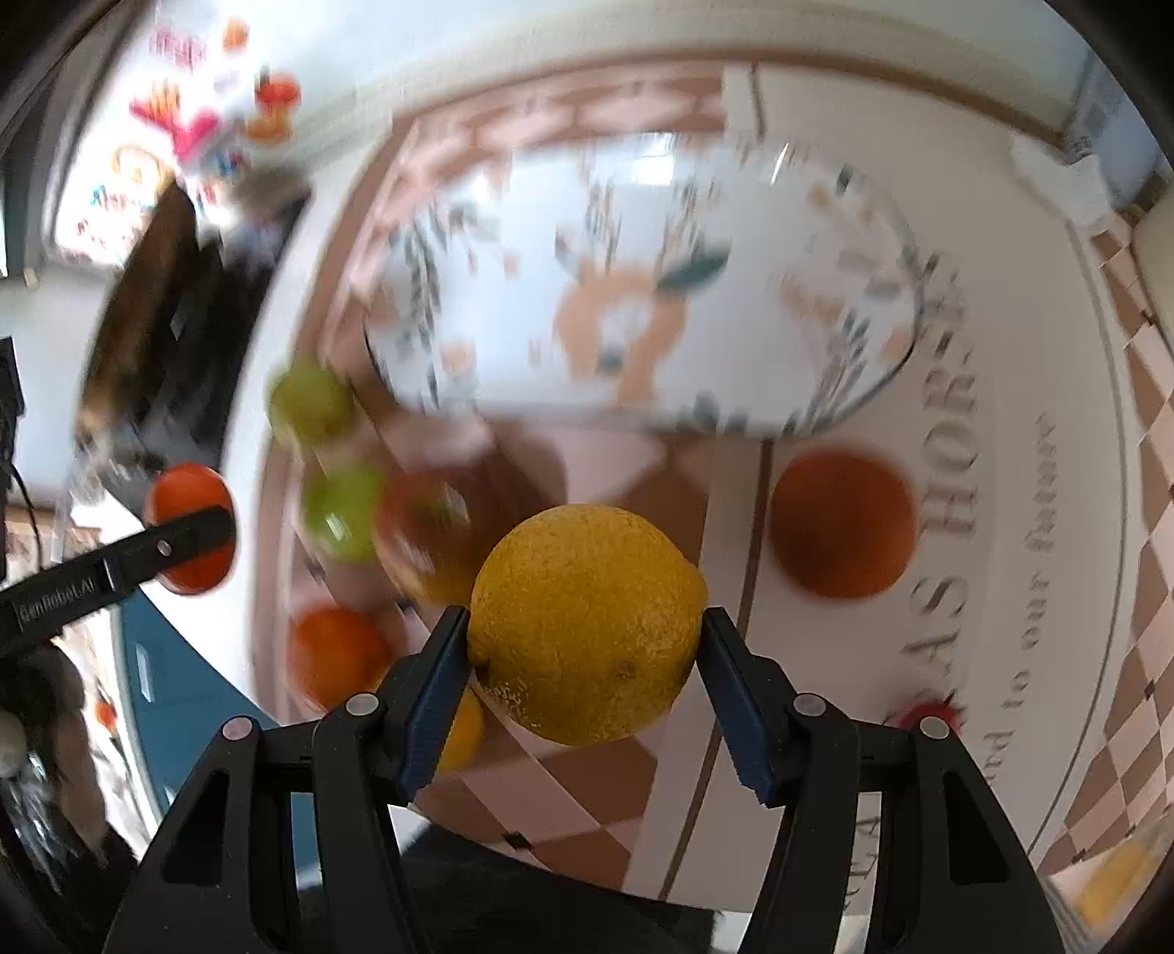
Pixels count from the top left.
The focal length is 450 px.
Looking at this photo, what's the depth of the lemon at pixel column 585, row 624 in cm? Roughly is fine. Spell it out. nine centimetres
11 centimetres: is the lemon at pixel column 585, row 624 wider than that? Reply YES or NO. NO
Tell me how far into the scene the floral plate sits, measured from the camera. [cm] Roughly is fine. Spell it out. eighteen centimetres
